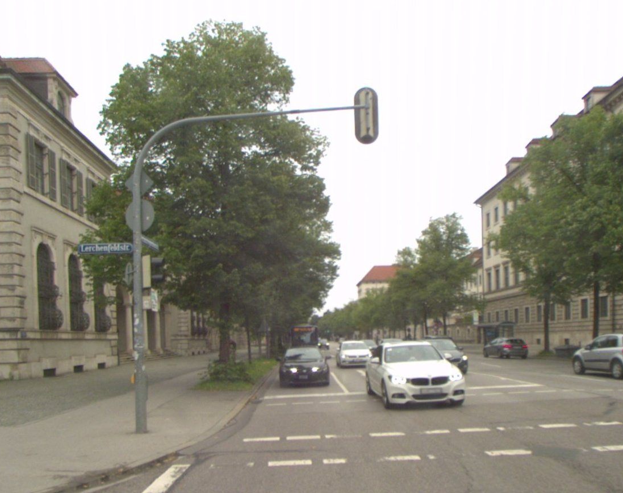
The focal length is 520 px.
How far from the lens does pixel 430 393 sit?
36.9 feet

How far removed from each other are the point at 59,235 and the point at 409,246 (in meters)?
50.7

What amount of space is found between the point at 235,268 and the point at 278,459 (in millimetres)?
12272

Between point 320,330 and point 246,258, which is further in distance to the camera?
point 320,330

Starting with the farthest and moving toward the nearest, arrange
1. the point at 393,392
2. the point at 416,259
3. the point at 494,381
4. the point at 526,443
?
1. the point at 416,259
2. the point at 494,381
3. the point at 393,392
4. the point at 526,443

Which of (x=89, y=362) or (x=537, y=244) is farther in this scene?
(x=537, y=244)

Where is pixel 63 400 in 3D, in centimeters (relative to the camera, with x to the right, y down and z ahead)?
(-746, 457, 1477)

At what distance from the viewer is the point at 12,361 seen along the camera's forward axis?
20176 millimetres

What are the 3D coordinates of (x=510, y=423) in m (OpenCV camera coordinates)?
(3.59, 3.17, 8.97)

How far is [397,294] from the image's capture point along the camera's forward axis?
71768 mm

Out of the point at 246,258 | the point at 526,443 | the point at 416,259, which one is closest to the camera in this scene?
the point at 526,443

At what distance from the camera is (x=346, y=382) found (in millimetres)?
19047

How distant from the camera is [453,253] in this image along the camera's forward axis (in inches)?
2262

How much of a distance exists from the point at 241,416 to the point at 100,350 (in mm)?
19535

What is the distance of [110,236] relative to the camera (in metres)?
17.0

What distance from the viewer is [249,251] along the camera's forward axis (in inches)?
750

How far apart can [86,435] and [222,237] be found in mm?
8162

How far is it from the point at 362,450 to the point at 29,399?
501 inches

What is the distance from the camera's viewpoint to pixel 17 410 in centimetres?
1282

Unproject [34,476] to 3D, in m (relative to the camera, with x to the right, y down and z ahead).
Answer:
(-3.76, 3.06, 6.44)

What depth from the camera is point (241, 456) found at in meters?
7.43

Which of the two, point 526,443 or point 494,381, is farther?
point 494,381

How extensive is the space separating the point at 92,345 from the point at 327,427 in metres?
21.8
